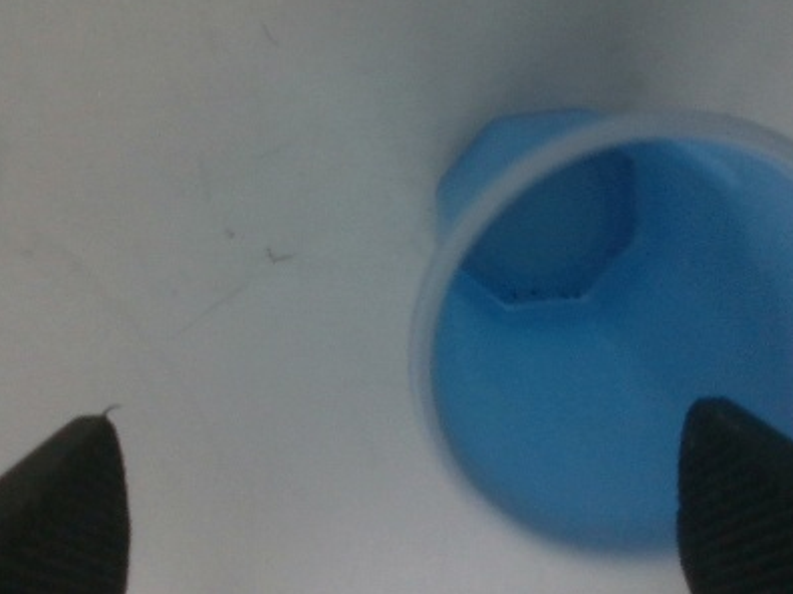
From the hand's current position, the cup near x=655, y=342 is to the right.
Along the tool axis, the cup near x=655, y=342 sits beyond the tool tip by 7.8 centimeters.
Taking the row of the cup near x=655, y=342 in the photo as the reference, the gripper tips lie below it.
